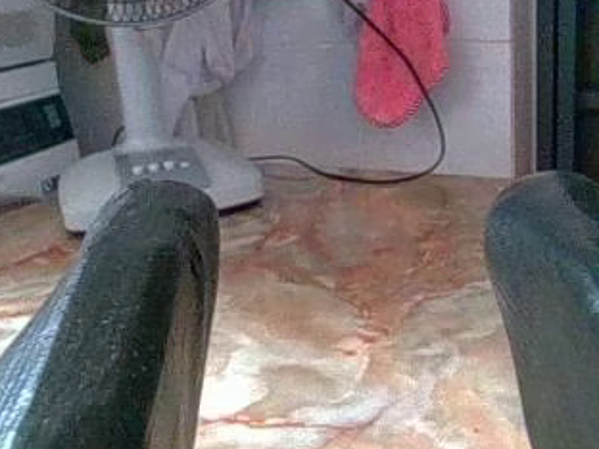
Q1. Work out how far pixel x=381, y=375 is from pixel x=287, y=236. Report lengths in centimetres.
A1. 28.1 centimetres

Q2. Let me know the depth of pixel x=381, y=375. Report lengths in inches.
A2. 20.7 inches

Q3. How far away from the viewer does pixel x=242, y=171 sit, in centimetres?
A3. 88.3 centimetres

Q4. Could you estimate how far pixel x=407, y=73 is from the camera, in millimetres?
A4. 968 millimetres

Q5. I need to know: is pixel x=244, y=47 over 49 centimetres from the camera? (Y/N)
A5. Y

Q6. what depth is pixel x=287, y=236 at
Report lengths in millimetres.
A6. 783 millimetres

